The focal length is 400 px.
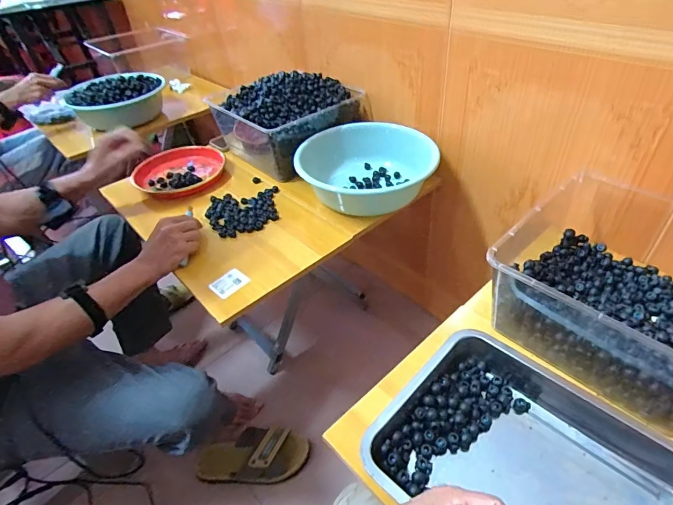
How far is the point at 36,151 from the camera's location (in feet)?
4.643

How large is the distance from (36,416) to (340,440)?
62.2cm

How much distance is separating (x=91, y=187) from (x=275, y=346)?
1.944ft

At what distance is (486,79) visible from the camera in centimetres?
73.7

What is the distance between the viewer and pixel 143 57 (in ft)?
6.649

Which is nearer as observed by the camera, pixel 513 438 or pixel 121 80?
pixel 513 438

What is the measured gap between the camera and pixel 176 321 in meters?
1.280

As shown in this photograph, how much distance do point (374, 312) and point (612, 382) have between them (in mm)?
820

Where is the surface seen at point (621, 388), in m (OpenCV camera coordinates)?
(0.351, 0.167, 0.475)

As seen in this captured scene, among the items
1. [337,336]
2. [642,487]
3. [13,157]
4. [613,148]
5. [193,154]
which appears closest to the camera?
[642,487]

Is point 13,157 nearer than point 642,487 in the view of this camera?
No

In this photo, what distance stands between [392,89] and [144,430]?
2.832 feet

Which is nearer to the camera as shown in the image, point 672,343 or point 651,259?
point 672,343

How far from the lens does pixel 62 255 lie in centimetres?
105.4

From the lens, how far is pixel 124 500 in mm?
941

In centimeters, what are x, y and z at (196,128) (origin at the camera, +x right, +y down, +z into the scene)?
(-76.3, -67.9, 222.0)

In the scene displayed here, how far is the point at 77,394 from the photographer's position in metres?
0.788

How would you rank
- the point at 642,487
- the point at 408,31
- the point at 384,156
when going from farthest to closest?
the point at 384,156
the point at 408,31
the point at 642,487

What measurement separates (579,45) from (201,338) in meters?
1.178

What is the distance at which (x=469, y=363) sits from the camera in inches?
21.38

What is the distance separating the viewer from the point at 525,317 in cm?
53.6

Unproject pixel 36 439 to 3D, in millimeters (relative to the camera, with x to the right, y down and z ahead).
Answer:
(-567, 355, 782)

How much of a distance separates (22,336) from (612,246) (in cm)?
94.4
